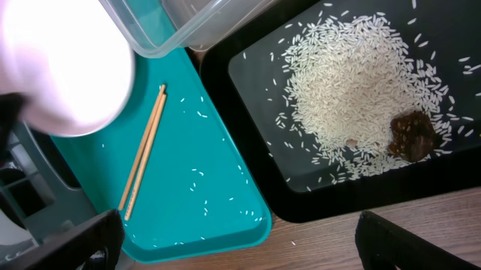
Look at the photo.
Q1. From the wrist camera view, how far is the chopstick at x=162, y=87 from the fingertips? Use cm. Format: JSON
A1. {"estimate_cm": 23.4}

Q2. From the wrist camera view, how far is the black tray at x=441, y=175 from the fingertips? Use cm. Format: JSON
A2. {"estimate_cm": 20.8}

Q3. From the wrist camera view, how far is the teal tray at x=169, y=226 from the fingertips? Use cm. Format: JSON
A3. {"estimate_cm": 31.5}

